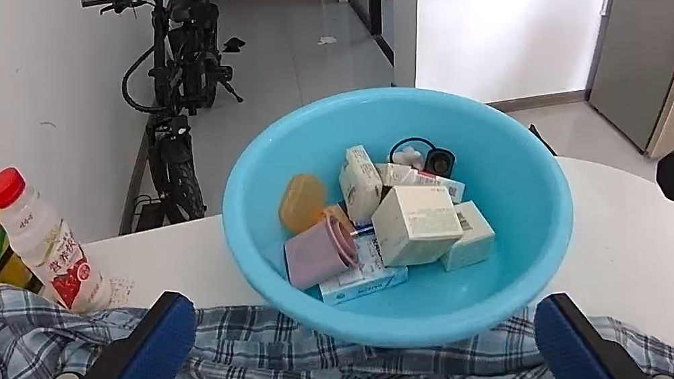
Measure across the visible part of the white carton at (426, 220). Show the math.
Actual size ≈ 7.8 cm
Edges: (376, 234), (456, 213)
Size in the image = sqrt((456 - 376)^2 + (234 - 213)^2) = 83 px
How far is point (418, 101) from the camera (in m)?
0.457
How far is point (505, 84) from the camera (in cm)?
179.4
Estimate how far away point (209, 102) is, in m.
2.003
